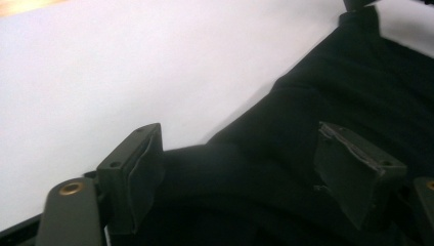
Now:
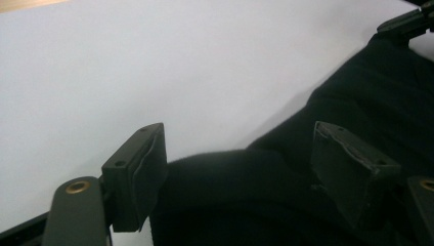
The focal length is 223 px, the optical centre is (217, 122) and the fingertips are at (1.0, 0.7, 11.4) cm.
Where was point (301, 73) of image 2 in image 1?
[267, 64]
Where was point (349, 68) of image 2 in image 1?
[313, 55]
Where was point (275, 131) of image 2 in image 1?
[239, 124]
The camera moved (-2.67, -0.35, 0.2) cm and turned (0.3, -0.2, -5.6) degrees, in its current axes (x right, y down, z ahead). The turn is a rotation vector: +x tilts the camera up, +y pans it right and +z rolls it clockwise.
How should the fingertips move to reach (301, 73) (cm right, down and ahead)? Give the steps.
Same point in image 1: (267, 64)
Lens distortion: small
Corrected for the turn = (267, 64) rotated by (-0.3, 0.2, 5.6) degrees = (273, 70)
Parallax in x = 273 - 301 = -28 px
Pixels from centre = 273 - 217 = 56 px
Depth = (focal length × move right - pixels from centre × move ahead) / parallax = (223 × (-2.67) - 56 × 0.2) / (-28) = (-595.41 - 11.2) / (-28) = -606.61 / (-28) = 21.7 cm
Right of the camera = (x - centre x) × depth / focal length = (301 - 217) × 21.7 / 223 = 8.2 cm
Down from the camera = (y - centre y) × depth / focal length = (73 - 122) × 21.7 / 223 = -4.8 cm
From the fingertips = (right, down, depth) - fingertips = (8.2, -4.8, 21.7) - (1.0, 0.7, 11.4) = (7.2, -5.5, 10.3) cm
Between the fingers? no
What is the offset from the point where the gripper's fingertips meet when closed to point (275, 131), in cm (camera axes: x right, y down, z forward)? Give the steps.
Same point in image 1: (239, 124)
Lens distortion: small
Corrected for the turn = (239, 124) rotated by (-0.3, 0.2, 5.6) degrees = (239, 127)
Parallax in x = 239 - 275 = -36 px
Pixels from centre = 239 - 217 = 22 px
Depth = (focal length × move right - pixels from centre × move ahead) / parallax = (223 × (-2.67) - 22 × 0.2) / (-36) = (-595.41 - 4.4) / (-36) = -599.81 / (-36) = 16.7 cm
Right of the camera = (x - centre x) × depth / focal length = (275 - 217) × 16.7 / 223 = 4.3 cm
Down from the camera = (y - centre y) × depth / focal length = (131 - 122) × 16.7 / 223 = 0.7 cm
From the fingertips = (right, down, depth) - fingertips = (4.3, 0.7, 16.7) - (1.0, 0.7, 11.4) = (3.3, 0.0, 5.3) cm
Between the fingers? no
